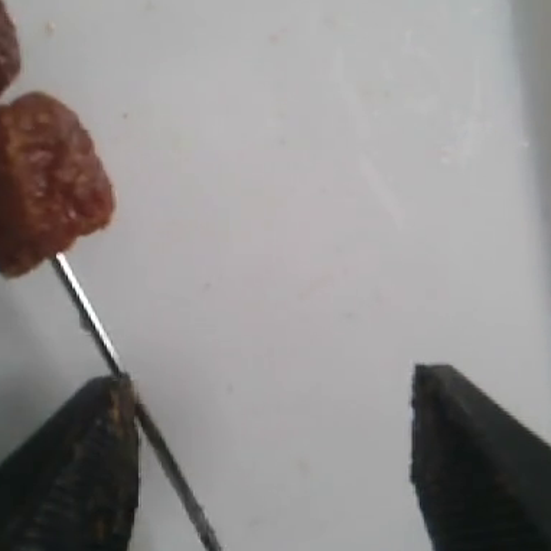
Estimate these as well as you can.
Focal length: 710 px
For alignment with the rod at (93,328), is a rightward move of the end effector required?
No.
